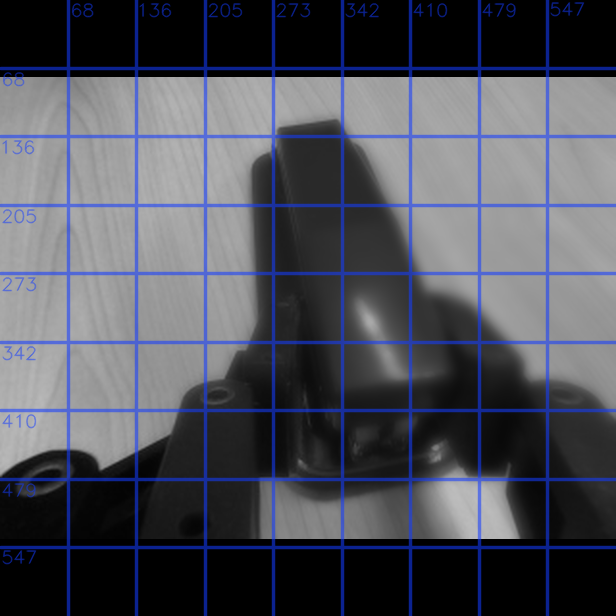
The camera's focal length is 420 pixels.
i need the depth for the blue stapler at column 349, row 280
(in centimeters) The blue stapler at column 349, row 280 sits 9.1 cm from the camera.
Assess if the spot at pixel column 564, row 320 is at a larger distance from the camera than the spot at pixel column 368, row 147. no
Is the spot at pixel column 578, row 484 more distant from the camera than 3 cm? yes
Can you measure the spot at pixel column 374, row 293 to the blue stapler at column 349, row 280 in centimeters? The estimated distance from the blue stapler at column 349, row 280 to the spot at pixel column 374, row 293 is 0.6 cm.
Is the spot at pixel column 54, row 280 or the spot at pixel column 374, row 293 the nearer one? Between the spot at pixel column 54, row 280 and the spot at pixel column 374, row 293, the lens is nearest to the spot at pixel column 374, row 293.
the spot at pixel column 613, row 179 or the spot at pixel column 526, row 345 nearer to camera Comparing the spot at pixel column 613, row 179 with the spot at pixel column 526, row 345, the nearer to the camera is the spot at pixel column 526, row 345.
